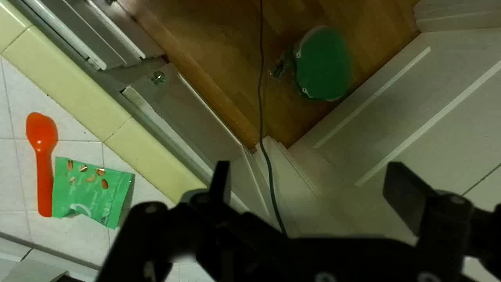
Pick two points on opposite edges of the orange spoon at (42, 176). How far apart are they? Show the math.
Physical size ≈ 15.0 cm
Edges: (42, 113), (42, 215)
Size in the image = 215 - 113 = 102 px
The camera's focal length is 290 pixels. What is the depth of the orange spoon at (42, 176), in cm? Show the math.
Depth = focal length * physical size / size in the image = 290 * 15.0 / 102 = 42.6 cm
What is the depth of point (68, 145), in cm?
39.9
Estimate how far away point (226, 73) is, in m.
1.169
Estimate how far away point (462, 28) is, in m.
0.906
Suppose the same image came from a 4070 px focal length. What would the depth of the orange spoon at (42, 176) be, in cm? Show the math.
Depth = focal length * physical size / size in the image = 4070 * 15.0 / 102 = 598.5 cm
